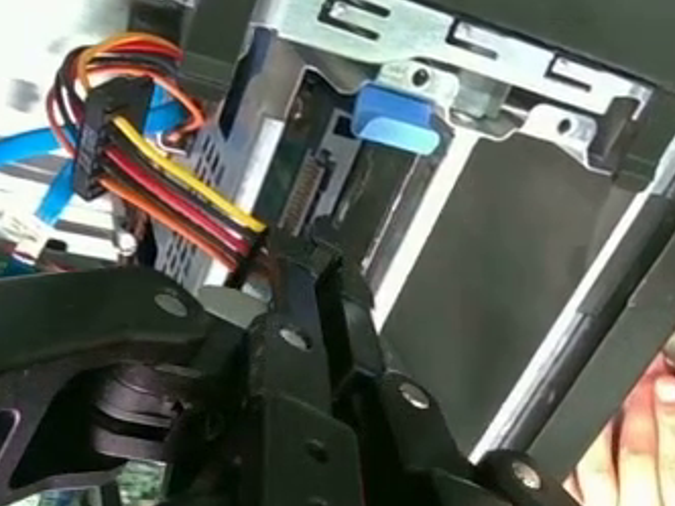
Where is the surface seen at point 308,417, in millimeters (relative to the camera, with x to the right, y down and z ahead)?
(-4, 20, 97)

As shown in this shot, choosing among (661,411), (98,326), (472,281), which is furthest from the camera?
(661,411)

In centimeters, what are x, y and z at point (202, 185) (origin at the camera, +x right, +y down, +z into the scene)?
(-2.6, -1.3, 15.5)

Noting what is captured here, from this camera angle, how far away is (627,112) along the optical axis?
17.0 cm

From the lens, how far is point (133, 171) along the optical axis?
0.508ft

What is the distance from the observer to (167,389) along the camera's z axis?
0.110 metres

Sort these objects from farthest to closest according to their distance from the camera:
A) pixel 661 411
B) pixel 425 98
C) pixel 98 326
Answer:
pixel 661 411 > pixel 425 98 > pixel 98 326

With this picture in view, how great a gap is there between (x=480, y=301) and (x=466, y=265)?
16 millimetres

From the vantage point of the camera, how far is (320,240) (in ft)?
0.558

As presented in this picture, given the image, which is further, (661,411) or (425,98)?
(661,411)

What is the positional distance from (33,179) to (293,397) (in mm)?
237

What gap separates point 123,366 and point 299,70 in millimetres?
83

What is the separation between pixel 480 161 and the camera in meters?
0.268

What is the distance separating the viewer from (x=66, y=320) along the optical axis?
9.7 centimetres

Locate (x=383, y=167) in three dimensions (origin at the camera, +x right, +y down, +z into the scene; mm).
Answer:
(9, -18, 175)

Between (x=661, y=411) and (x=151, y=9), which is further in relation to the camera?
(x=661, y=411)

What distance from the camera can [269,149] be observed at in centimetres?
17.1

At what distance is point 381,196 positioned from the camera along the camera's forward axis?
0.179m

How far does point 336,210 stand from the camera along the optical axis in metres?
0.177

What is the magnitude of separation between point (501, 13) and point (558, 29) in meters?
0.012

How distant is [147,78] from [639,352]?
0.128 metres

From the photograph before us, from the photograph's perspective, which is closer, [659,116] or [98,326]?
[98,326]
